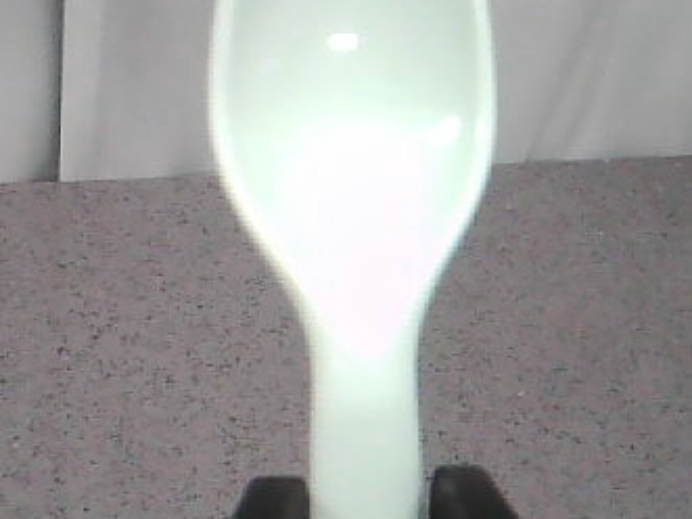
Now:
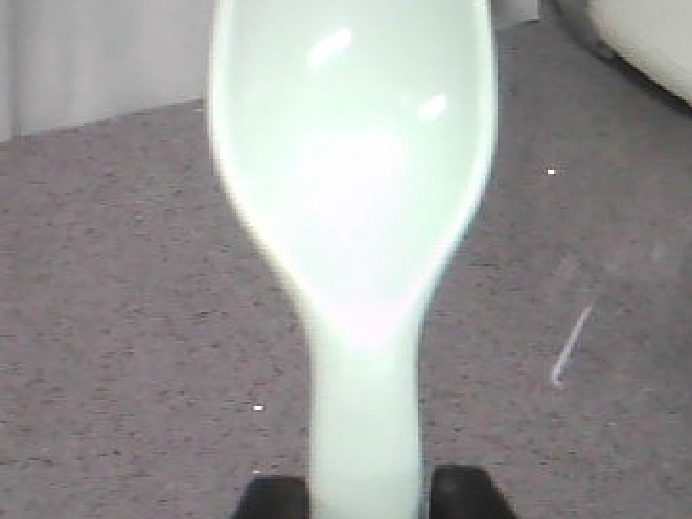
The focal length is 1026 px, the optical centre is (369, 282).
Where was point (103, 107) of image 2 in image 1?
[602, 149]
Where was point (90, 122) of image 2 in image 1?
[590, 160]
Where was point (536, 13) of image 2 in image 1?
out of view
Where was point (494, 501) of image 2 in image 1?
on the gripper
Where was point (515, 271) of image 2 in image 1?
out of view
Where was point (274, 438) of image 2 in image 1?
out of view
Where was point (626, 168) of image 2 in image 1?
out of view
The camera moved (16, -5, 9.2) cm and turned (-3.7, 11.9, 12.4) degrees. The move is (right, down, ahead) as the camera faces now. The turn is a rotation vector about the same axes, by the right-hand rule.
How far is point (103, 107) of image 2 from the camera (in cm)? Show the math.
Same point in image 1: (602, 149)
Lens distortion: small
Corrected for the turn = (602, 149) rotated by (3.7, -11.9, -12.4) degrees = (347, 61)
Disparity in x = 347 - 103 = 244 px
Pixels from centre = 347 - 369 = -22 px
Depth = (focal length * move right - pixels from centre * move ahead) / disparity = (1026 * 16 - (-22) * 9.2) / 244 = (16416 - (-202.4)) / 244 = 16618.4 / 244 = 68.1 cm
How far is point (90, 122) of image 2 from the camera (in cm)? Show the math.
Same point in image 1: (590, 160)
Lens distortion: small
Corrected for the turn = (590, 160) rotated by (3.7, -11.9, -12.4) degrees = (338, 74)
Disparity in x = 338 - 90 = 248 px
Pixels from centre = 338 - 369 = -31 px
Depth = (focal length * move right - pixels from centre * move ahead) / disparity = (1026 * 16 - (-31) * 9.2) / 248 = (16416 - (-285.2)) / 248 = 16701.2 / 248 = 67.3 cm
